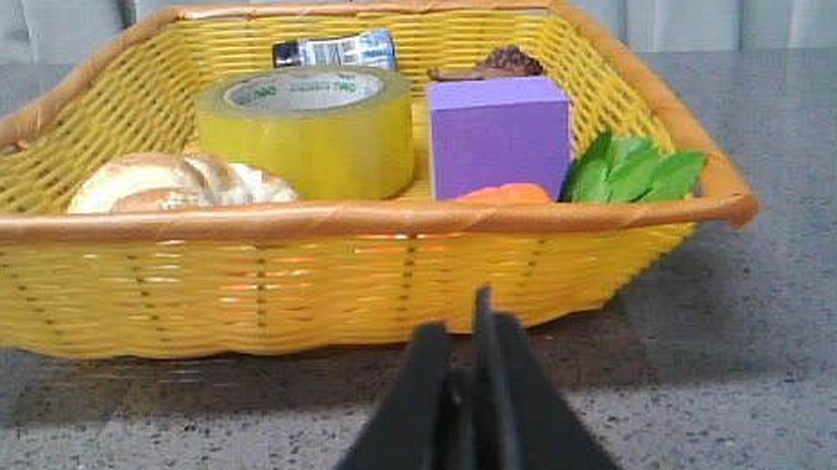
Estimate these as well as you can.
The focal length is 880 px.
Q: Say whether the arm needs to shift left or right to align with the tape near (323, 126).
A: Easy: left.
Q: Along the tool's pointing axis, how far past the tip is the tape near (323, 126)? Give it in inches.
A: I'd say 11.6 inches.
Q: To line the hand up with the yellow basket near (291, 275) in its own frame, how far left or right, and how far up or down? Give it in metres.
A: Move 0.054 metres left and 0.063 metres down.
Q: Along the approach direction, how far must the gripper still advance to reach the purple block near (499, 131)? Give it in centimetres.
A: Still 25.5 centimetres.
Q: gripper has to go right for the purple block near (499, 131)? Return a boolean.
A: true
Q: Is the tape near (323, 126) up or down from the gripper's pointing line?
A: In the gripper's own frame, the vertical direction toward the tape near (323, 126) is down.
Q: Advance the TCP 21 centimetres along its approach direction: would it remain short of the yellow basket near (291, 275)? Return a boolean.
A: false
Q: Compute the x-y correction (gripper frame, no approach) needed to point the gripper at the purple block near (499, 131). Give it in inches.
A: It's 0.6 inches right and 2.2 inches down in the gripper's frame.
